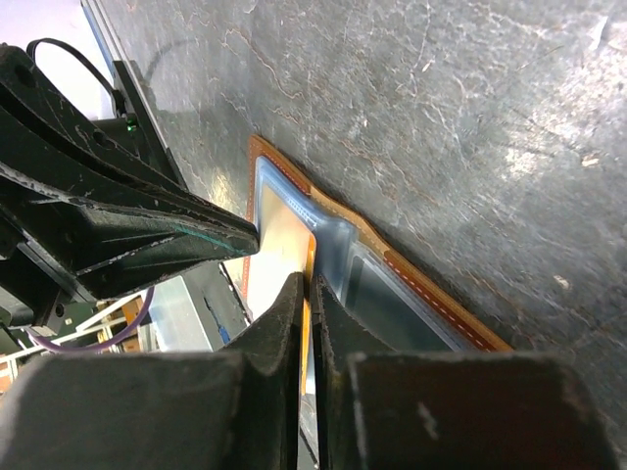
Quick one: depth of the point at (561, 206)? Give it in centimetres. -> The distance between the lens and the point at (561, 206) is 7.8 centimeters.
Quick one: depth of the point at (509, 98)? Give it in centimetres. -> The distance between the lens and the point at (509, 98) is 8.2 centimeters.
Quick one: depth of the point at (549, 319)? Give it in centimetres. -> The distance between the lens and the point at (549, 319) is 8.7 centimeters.
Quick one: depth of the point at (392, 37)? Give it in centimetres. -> The distance between the lens and the point at (392, 37) is 10.3 centimeters.
